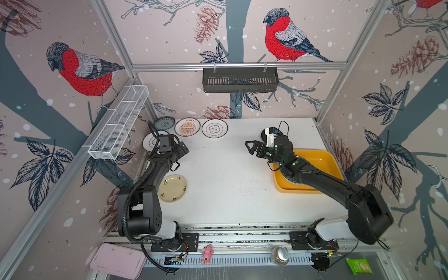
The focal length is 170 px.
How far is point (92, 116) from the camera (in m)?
0.712
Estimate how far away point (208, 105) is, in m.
1.176
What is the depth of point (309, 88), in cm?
108.1
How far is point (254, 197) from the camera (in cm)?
87.7
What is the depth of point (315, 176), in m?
0.552
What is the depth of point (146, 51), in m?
0.894
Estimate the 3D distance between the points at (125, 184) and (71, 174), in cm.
37.4
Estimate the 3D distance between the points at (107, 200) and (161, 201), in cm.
23.3
